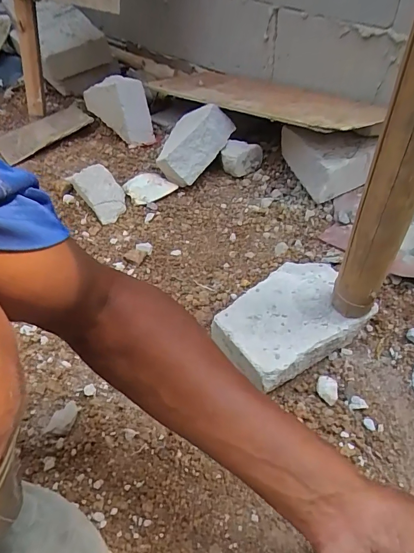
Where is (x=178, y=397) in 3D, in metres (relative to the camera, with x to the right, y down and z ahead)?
(-0.021, 0.091, 0.293)

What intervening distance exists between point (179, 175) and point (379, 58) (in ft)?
1.68

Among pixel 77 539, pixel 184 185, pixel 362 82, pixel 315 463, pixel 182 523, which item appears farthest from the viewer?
pixel 362 82

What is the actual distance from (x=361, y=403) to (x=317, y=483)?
0.815ft

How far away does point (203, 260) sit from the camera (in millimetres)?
708

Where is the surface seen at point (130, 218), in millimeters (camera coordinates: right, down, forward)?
(-153, -116, 781)

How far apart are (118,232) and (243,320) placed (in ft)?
1.15

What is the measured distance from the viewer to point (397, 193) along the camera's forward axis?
1.164ft

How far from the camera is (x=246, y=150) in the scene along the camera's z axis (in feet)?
2.71

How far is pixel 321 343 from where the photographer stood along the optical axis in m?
0.50

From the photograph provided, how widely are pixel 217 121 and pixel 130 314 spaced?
0.63 m

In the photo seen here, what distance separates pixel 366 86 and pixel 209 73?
16.93 inches

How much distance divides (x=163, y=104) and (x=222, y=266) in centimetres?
60.0

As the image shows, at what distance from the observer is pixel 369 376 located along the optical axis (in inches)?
21.11

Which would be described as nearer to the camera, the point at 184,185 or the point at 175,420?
the point at 175,420

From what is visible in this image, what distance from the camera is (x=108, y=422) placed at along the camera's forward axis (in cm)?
50.6

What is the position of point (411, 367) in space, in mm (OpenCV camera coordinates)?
(281, 125, 533)

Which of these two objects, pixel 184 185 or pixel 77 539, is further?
pixel 184 185

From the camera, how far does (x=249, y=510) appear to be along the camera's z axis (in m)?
0.44

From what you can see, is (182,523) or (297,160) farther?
(297,160)

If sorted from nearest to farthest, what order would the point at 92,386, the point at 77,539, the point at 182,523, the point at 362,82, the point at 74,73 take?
1. the point at 77,539
2. the point at 182,523
3. the point at 92,386
4. the point at 362,82
5. the point at 74,73

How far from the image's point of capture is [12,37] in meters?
1.44

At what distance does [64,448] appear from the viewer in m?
0.49
